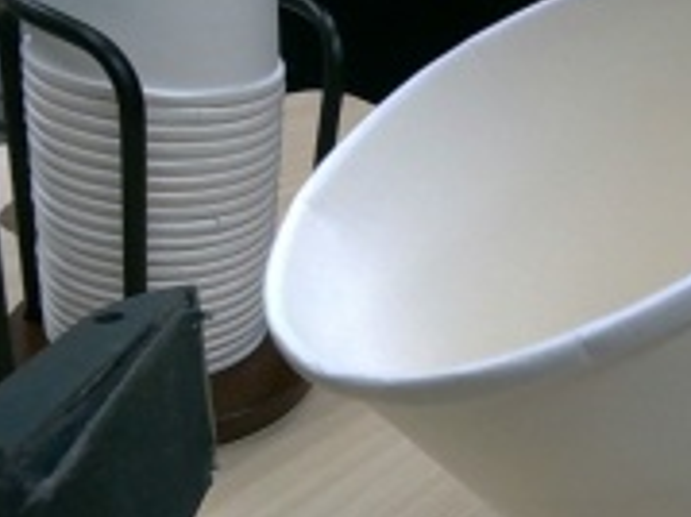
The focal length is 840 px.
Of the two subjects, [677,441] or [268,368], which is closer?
[677,441]

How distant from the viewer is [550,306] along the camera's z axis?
12.7 centimetres

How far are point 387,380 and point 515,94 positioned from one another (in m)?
0.063

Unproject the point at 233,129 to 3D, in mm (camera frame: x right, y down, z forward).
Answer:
(-31, -38, 255)

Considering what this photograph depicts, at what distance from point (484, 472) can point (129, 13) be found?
0.185m

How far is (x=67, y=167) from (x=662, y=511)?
21.0 centimetres

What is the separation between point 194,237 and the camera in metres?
0.265

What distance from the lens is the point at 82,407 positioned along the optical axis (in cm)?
7.6

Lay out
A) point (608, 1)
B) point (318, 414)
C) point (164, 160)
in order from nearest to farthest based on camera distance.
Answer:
point (608, 1) → point (164, 160) → point (318, 414)

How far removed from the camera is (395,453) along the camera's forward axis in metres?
0.284

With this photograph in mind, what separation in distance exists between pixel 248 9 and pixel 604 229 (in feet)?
0.498

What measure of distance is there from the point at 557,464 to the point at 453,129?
0.198 ft

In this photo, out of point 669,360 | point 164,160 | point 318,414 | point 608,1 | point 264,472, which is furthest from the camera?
point 318,414

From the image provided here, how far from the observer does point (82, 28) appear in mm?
219

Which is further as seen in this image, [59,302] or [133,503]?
[59,302]

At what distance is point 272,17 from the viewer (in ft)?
0.843

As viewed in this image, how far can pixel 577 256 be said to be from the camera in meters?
0.127

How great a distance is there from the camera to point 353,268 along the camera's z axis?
0.373 feet

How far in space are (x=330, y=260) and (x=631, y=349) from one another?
52 millimetres

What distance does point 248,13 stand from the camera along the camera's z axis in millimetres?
246

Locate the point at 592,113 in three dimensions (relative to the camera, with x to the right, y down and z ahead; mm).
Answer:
(38, -22, 124)

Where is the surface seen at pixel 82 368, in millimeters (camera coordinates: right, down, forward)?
(-23, 10, 81)

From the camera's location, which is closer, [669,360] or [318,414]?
[669,360]
